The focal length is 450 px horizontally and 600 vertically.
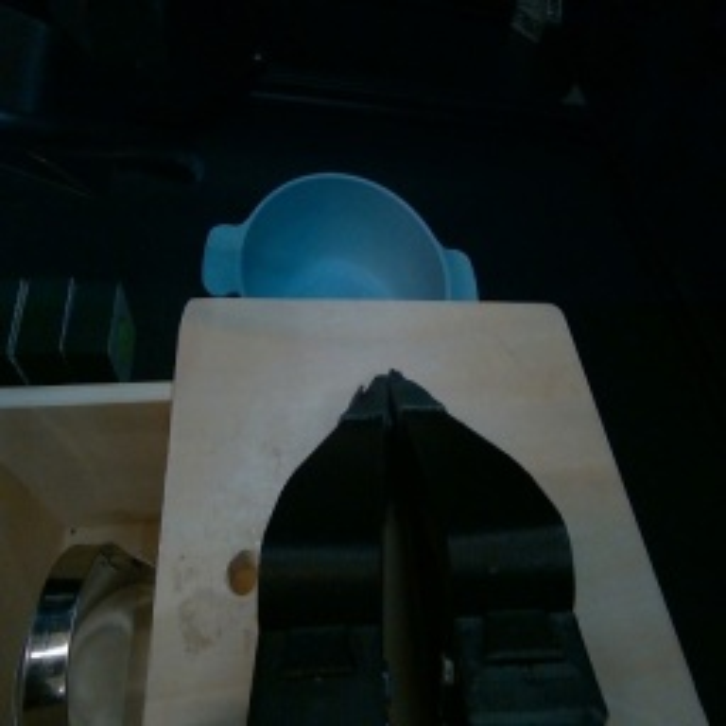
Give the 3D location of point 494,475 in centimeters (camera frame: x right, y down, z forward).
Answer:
(2.6, 1.7, 8.8)

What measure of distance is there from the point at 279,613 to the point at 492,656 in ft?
0.109

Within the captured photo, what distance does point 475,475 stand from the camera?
0.089 meters

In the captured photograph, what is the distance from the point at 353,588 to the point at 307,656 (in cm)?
1.0

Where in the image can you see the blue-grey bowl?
[338, 242]

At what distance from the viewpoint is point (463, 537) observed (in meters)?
0.073

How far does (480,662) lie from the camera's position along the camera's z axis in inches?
2.63

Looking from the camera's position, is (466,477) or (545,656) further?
(466,477)

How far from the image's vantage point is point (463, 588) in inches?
2.78

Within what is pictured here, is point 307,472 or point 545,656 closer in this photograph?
point 545,656

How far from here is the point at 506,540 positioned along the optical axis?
72 millimetres

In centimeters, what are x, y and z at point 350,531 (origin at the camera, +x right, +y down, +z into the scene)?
(-0.2, 2.1, 7.5)

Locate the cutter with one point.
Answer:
[69, 650]

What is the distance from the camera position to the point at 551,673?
65 millimetres

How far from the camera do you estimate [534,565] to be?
0.231 ft

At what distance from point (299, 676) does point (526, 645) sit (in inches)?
1.37

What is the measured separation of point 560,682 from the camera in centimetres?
6.4

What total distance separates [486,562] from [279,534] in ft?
0.112
